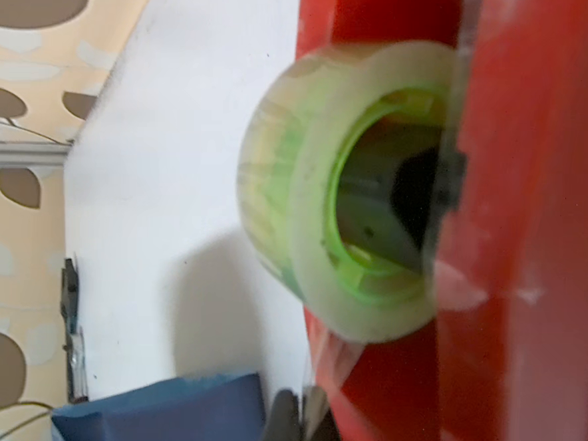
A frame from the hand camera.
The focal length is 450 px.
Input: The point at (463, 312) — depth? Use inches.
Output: about 2.5 in
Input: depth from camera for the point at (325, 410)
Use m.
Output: about 0.089 m
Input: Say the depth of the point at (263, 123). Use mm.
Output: about 73 mm
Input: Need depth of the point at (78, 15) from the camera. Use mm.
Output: about 450 mm
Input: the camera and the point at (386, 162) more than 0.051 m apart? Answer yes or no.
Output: yes
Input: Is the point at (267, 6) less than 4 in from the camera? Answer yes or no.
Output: no
